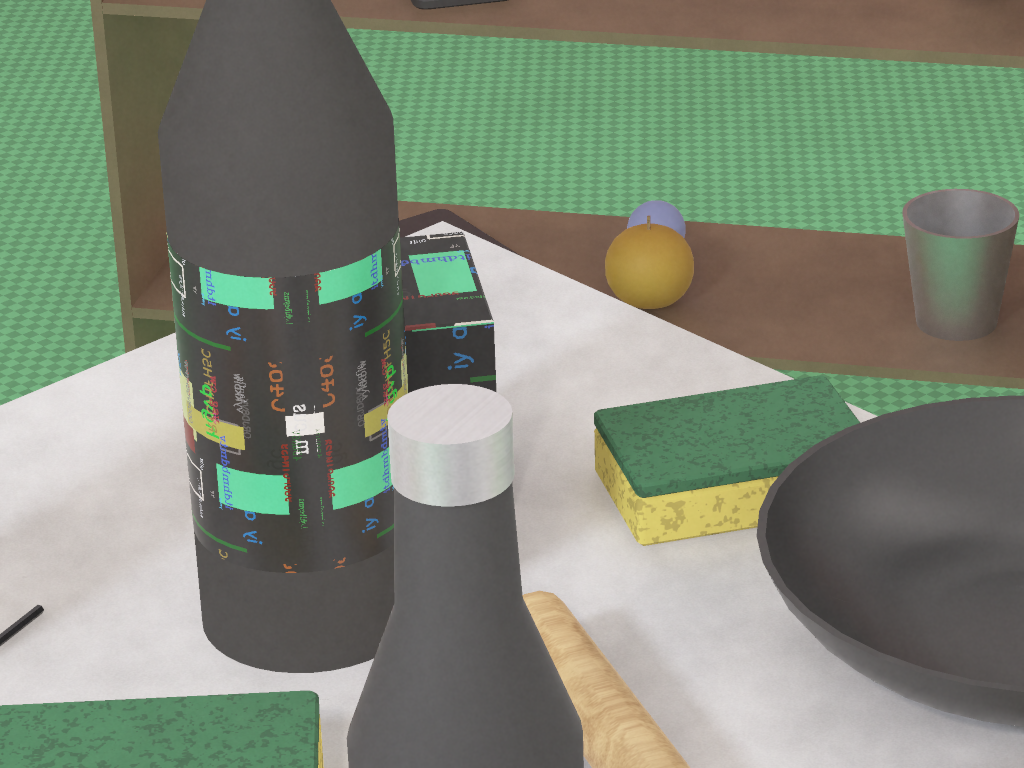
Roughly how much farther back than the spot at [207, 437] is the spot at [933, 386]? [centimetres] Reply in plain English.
The gap is 162.0 centimeters.
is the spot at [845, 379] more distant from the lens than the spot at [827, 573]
yes
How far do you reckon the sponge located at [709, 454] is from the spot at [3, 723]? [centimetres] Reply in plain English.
Straight line: 28.7 centimeters.
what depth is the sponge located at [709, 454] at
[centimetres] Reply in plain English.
Looks like 116.8 centimeters.
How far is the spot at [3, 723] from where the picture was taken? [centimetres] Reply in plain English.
102.0 centimeters from the camera.
